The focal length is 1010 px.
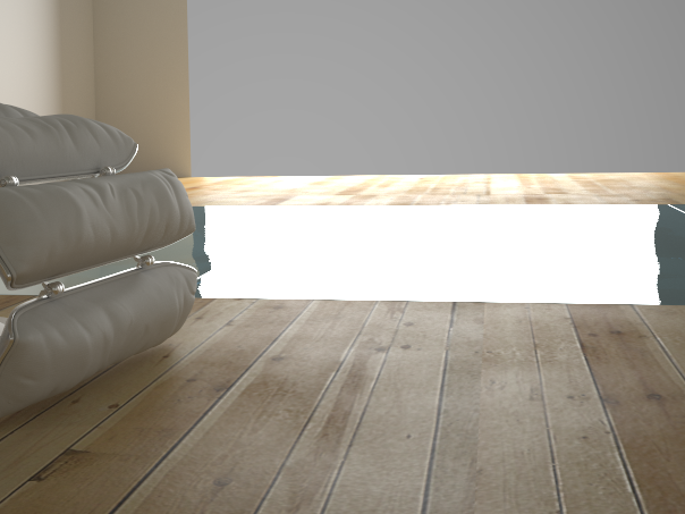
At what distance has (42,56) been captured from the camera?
6491 mm

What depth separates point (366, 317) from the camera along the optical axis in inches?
77.0

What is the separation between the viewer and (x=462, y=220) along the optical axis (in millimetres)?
3795

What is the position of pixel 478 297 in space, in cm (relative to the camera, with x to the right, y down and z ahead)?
(28, 8, 215)

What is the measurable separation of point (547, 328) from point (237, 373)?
608 mm

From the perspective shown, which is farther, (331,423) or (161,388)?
(161,388)

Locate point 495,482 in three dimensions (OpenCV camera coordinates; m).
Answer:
(0.16, 0.23, 1.07)

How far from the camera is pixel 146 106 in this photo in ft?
24.1

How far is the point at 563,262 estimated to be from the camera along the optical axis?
2654mm

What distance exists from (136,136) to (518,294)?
5618 mm

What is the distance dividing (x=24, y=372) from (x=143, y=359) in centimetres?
40

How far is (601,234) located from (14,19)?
14.0 ft

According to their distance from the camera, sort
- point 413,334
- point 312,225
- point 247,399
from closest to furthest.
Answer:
point 247,399 < point 413,334 < point 312,225

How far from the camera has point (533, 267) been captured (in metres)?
2.58

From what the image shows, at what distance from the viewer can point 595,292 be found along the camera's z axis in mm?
2203

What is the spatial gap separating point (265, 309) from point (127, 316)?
0.60 metres

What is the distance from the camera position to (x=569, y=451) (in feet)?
3.84

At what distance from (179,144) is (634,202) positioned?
150 inches

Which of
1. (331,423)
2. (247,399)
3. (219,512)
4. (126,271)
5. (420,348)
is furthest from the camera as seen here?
(420,348)

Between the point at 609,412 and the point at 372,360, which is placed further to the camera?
the point at 372,360

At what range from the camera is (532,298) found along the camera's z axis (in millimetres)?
2130

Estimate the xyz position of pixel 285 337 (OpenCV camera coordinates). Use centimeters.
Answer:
(-10, 14, 178)
